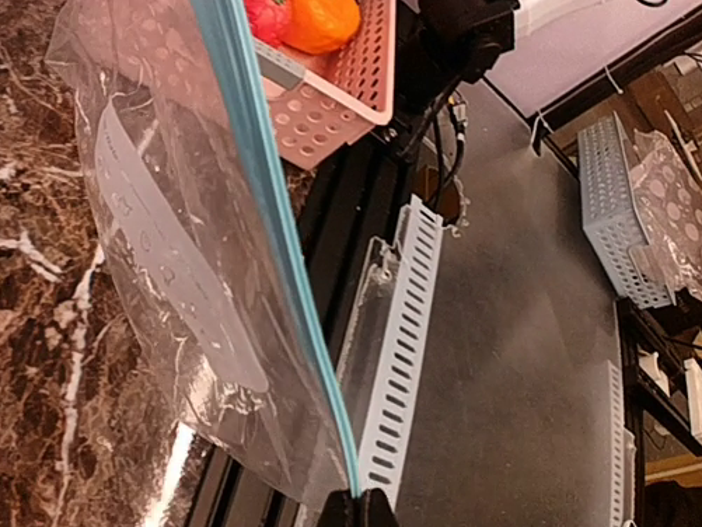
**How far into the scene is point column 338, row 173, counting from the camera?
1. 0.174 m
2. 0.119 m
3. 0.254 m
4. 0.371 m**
4

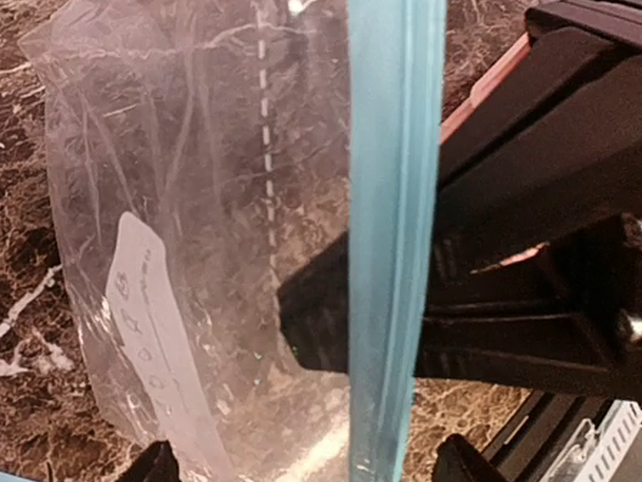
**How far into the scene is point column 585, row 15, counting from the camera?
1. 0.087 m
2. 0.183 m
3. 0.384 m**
1

